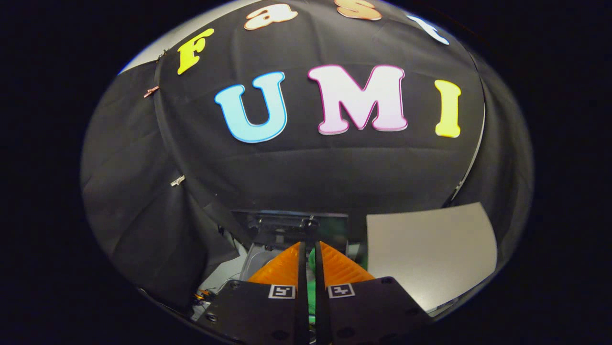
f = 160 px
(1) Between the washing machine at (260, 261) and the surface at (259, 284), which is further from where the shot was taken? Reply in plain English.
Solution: Of the surface at (259, 284) and the washing machine at (260, 261), the one with the larger depth is the washing machine at (260, 261).
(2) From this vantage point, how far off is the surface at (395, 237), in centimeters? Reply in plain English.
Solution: From the lens, the surface at (395, 237) is about 26.6 centimeters away.
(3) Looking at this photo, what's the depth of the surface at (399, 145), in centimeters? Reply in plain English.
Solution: The estimated depth of the surface at (399, 145) from the camera is 56.3 centimeters.
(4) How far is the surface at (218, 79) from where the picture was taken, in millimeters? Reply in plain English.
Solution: The depth of the surface at (218, 79) is 435 millimeters.
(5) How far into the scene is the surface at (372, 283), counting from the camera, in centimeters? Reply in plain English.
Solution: Along the camera's viewing axis, the surface at (372, 283) is 6.3 centimeters out.
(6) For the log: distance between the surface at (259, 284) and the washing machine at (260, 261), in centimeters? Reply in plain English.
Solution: Straight-line distance, the surface at (259, 284) to the washing machine at (260, 261): 57.5 centimeters.
